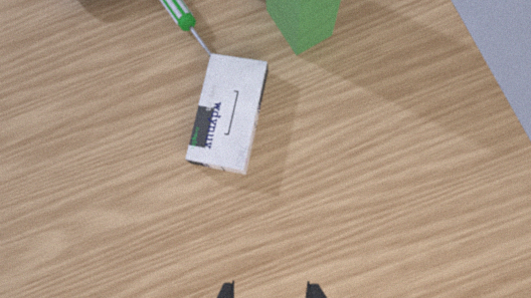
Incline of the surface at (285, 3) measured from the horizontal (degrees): 90
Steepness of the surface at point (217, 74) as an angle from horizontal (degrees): 0
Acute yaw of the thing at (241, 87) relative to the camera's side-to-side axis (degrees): 79
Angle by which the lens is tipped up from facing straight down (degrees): 14
